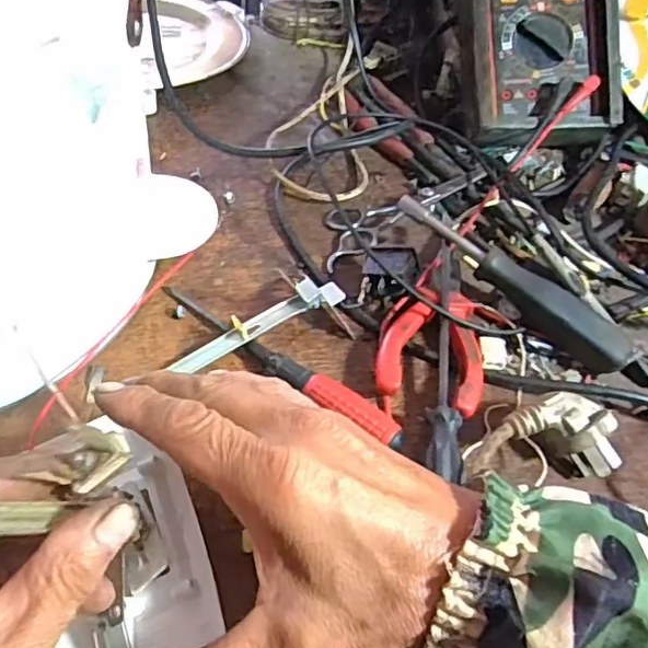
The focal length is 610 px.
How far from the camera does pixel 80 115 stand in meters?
0.245

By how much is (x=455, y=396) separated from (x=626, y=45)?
37.2 centimetres

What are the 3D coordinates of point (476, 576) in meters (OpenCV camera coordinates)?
(0.050, 0.084, 0.208)

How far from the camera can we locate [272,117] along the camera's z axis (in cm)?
50.4

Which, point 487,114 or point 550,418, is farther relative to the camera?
point 487,114

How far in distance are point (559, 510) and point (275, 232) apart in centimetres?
25.9

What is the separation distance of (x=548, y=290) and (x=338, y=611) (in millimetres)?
238

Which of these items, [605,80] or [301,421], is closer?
[301,421]

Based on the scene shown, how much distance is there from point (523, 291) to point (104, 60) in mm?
261

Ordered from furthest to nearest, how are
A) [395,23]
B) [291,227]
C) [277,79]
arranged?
[395,23] > [277,79] > [291,227]

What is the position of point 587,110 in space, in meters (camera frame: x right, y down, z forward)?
(0.196, -0.161, 0.479)

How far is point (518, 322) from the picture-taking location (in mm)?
389

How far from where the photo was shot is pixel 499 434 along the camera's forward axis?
1.032ft

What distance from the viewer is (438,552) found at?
21.4 cm

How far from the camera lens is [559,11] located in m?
0.484

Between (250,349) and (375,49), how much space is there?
1.159 ft

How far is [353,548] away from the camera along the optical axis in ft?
0.682

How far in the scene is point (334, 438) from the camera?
0.746 ft

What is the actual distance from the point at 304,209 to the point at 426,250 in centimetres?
9.0

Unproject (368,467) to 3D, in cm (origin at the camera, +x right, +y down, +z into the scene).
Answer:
(1.6, 5.2, 22.5)

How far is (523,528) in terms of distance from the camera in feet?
0.737

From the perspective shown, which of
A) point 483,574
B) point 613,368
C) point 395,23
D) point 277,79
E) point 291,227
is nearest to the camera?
point 483,574

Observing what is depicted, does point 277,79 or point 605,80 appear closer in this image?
point 605,80
